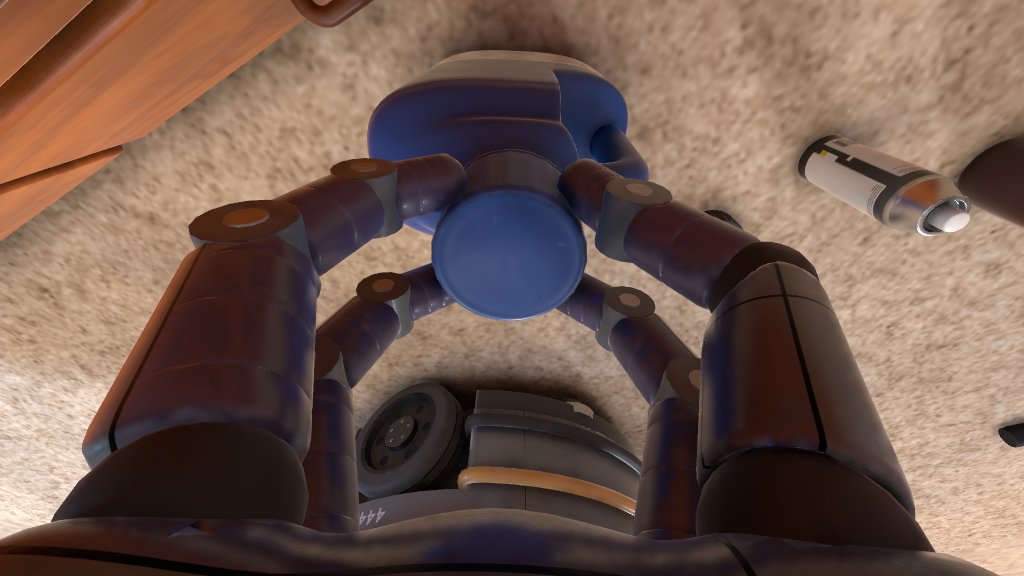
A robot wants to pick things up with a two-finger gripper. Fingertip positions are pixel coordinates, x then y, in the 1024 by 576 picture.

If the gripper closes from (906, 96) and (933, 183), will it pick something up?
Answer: No

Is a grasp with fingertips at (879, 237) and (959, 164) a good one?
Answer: Yes

